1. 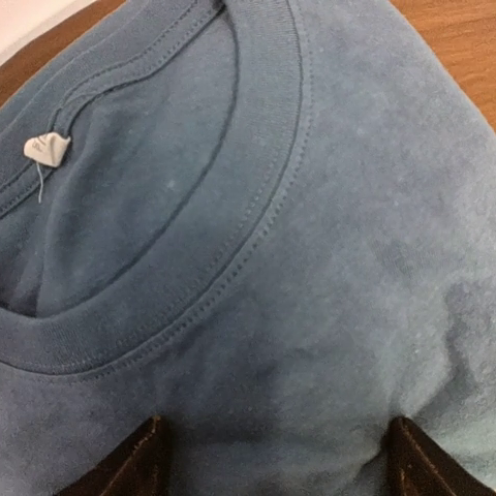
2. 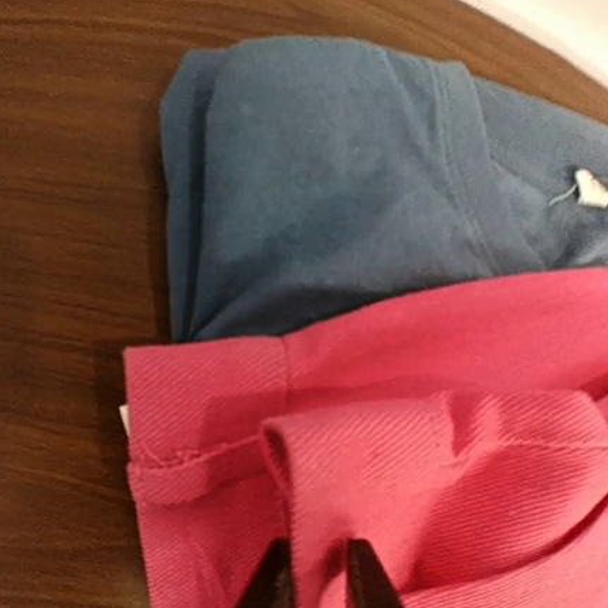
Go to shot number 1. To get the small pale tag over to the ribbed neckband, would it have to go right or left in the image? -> Right.
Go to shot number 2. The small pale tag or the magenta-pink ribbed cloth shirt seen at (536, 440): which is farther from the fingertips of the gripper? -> The small pale tag.
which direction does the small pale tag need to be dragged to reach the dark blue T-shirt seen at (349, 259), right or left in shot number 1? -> Right.
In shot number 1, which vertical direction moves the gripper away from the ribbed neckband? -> Down.
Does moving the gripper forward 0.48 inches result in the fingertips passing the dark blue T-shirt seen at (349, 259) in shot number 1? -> Nope.
